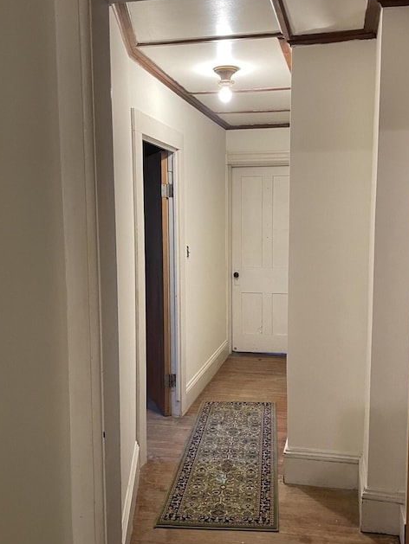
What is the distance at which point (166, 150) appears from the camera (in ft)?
11.8

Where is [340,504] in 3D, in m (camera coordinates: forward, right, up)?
(2.61, 0.71, -1.22)

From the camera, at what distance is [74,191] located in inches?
41.5

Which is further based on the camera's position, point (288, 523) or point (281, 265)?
point (281, 265)

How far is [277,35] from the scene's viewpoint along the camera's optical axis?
2.53m

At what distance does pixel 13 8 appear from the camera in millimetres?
1035

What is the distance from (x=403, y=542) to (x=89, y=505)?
1749 millimetres

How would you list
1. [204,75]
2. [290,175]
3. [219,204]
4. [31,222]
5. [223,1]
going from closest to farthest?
1. [31,222]
2. [223,1]
3. [290,175]
4. [204,75]
5. [219,204]

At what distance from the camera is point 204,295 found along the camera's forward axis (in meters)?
4.49

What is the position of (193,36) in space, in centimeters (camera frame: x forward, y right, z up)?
(256, -5, 116)

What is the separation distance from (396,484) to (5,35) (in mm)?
2350

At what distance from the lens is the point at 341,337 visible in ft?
8.89

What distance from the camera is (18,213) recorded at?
106 centimetres

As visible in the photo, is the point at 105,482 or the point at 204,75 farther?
the point at 204,75

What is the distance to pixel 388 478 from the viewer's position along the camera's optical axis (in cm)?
234

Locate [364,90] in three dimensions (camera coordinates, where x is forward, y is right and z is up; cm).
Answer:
(257, 81, 92)

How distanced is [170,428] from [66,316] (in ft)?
8.93

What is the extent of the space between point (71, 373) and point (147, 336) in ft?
9.84

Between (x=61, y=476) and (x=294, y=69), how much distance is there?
2.27 m

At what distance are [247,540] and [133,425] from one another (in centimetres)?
89

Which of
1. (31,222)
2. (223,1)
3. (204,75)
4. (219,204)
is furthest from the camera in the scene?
(219,204)

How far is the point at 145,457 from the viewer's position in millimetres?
3120

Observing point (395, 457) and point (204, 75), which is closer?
point (395, 457)
